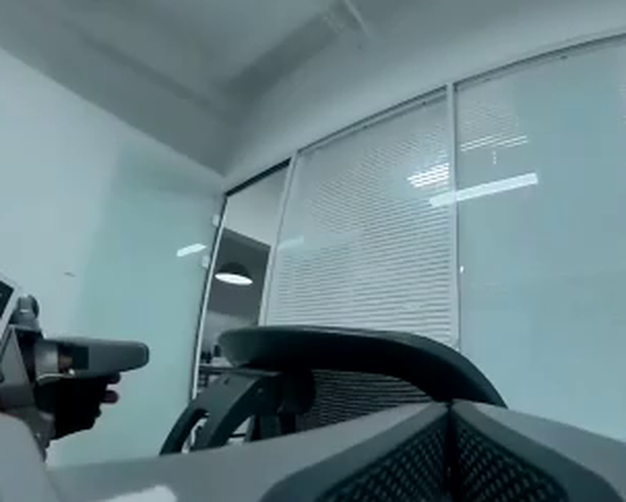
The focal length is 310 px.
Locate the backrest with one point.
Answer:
[343,346]

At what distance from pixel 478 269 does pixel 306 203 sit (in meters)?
1.077

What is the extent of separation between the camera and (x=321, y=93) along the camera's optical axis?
212.3 cm

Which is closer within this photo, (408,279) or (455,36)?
(408,279)

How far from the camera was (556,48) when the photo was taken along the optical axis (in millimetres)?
899

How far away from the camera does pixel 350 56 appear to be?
2.074 metres

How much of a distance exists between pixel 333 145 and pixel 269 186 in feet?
2.329

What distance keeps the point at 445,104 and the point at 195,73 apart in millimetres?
2364

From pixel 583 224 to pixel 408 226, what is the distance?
66.9cm

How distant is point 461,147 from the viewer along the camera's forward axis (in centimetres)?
112.8

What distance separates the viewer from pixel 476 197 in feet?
3.308

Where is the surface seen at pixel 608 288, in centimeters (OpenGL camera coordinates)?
(79.0, -10.7, -58.7)

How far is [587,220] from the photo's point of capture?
67.9 cm

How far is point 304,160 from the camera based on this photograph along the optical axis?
6.446ft

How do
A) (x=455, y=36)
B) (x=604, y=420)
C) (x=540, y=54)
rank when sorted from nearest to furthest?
1. (x=604, y=420)
2. (x=540, y=54)
3. (x=455, y=36)

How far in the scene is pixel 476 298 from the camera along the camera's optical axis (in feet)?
2.950

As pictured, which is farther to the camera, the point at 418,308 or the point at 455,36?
the point at 455,36

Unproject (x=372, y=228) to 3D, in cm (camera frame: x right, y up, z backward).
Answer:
(25.1, 9.9, -134.7)
